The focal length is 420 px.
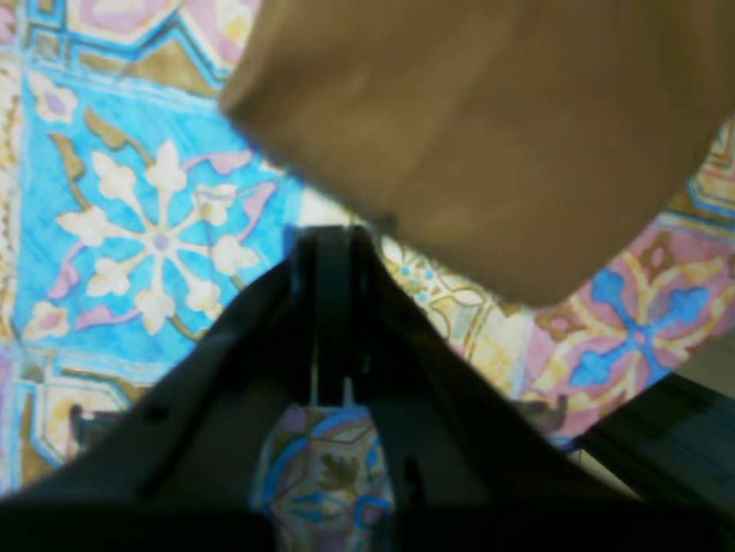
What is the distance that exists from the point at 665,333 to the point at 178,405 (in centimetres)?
17.9

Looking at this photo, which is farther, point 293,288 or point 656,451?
point 656,451

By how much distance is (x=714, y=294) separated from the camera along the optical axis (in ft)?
0.557

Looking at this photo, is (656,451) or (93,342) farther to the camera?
(656,451)

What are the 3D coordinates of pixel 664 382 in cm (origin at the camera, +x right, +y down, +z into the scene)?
(18.3, 6.6, 27.1)

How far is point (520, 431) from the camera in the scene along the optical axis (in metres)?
0.062

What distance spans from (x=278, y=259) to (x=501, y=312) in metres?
0.083

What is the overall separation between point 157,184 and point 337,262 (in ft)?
0.248

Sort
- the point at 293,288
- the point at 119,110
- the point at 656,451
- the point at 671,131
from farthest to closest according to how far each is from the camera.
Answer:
the point at 656,451
the point at 671,131
the point at 119,110
the point at 293,288

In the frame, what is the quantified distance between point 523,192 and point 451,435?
0.362 ft

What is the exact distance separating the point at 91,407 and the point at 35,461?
0.095ft

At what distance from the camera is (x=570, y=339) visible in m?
0.163

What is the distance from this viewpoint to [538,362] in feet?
0.534

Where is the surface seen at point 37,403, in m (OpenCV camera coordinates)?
(-0.114, 0.044, 0.134)

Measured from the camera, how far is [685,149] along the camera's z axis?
0.512 feet

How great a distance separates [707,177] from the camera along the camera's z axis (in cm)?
16.3

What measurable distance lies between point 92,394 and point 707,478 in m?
0.281

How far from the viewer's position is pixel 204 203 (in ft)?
0.436

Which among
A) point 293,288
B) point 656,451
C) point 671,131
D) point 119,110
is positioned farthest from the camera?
point 656,451

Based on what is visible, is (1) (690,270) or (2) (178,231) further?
(1) (690,270)

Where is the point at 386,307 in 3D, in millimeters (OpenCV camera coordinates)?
(4, 7, 88)

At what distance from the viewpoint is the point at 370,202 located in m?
0.140

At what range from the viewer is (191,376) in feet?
0.222
